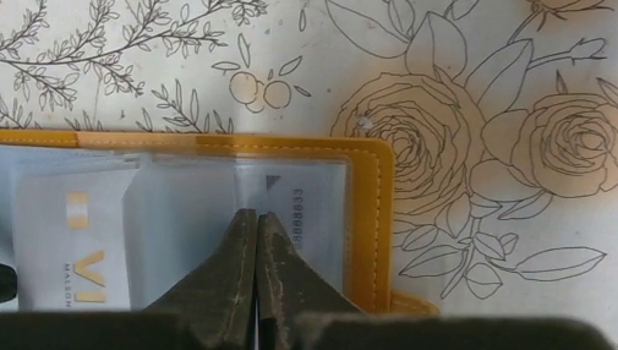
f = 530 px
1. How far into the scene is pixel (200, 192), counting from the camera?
156 millimetres.
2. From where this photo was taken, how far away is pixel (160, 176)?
156 millimetres.
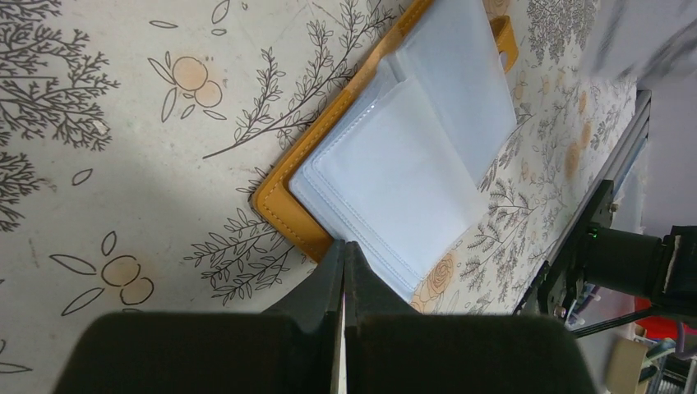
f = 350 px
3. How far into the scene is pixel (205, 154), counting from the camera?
111 millimetres.
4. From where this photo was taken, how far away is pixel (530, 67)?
250 millimetres.
